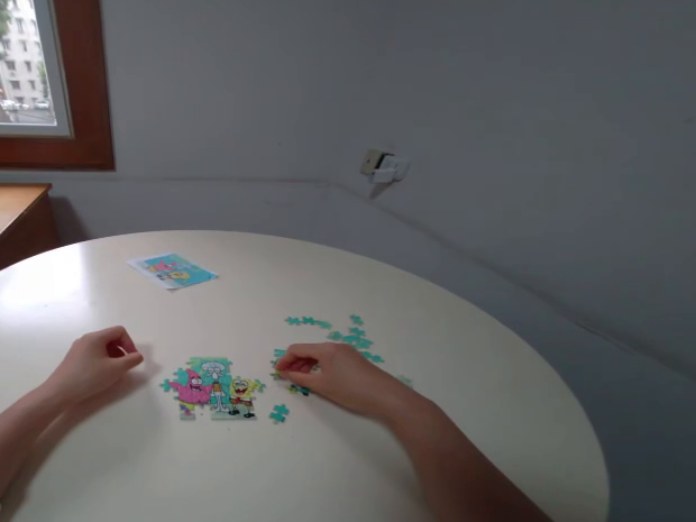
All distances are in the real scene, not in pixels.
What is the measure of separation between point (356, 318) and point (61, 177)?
1.227 metres

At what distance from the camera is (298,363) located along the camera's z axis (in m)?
0.388

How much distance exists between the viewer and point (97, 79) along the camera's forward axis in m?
0.994

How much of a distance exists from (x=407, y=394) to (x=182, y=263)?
437mm

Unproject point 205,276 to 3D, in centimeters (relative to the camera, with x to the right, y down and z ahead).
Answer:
(-21.8, 2.9, 57.4)

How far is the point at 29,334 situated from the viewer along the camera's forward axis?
12.72 inches

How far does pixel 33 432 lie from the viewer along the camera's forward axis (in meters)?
0.198

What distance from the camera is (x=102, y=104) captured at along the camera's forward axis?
1035mm

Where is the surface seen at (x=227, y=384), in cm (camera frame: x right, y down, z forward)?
(-11.3, 17.3, 35.8)

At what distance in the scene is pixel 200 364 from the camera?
0.371 meters

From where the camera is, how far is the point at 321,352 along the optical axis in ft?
1.182

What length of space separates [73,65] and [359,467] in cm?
143.8

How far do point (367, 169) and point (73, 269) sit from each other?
106.6 centimetres

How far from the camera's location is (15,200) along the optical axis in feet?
2.646

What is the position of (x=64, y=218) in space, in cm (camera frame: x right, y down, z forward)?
(-96.9, -24.1, 107.1)

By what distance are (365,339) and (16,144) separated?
1347 millimetres

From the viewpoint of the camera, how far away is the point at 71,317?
0.378 meters
